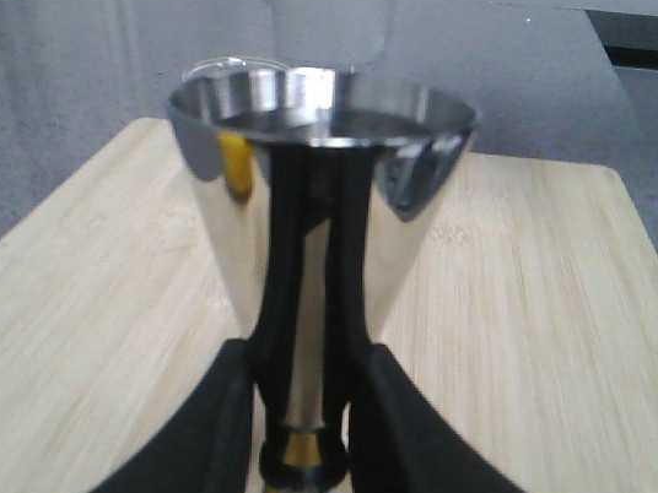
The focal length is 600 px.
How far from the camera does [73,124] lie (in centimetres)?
39.8

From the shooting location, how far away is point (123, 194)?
0.292 metres

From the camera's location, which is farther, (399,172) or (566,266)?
(566,266)

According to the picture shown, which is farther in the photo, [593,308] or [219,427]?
[593,308]

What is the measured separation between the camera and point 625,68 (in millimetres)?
724

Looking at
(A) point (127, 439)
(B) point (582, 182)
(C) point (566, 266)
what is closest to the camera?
(A) point (127, 439)

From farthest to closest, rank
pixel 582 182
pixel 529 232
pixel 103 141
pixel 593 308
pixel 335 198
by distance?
pixel 103 141 → pixel 582 182 → pixel 529 232 → pixel 593 308 → pixel 335 198

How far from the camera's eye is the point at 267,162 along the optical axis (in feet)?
0.236

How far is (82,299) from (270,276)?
0.550 ft

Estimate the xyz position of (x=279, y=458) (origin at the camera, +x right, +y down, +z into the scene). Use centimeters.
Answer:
(-0.9, 3.7, 11.0)

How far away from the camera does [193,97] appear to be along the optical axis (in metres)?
0.100

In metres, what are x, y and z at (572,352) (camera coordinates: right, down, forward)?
(0.084, 0.036, 0.217)

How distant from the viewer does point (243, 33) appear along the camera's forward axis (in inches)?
22.98

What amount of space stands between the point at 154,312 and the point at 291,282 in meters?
0.153

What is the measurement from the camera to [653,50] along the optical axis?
2.339ft

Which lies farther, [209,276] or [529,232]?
[529,232]

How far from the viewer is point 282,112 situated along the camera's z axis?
11.1 centimetres

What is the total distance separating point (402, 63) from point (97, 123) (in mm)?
266

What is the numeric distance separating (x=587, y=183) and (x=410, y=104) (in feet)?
0.807

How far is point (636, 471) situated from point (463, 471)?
13.0cm

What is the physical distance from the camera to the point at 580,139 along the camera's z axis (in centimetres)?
41.1

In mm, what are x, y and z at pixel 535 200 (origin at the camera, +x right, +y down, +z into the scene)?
(101, -23, 301)

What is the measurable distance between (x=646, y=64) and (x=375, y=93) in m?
0.740
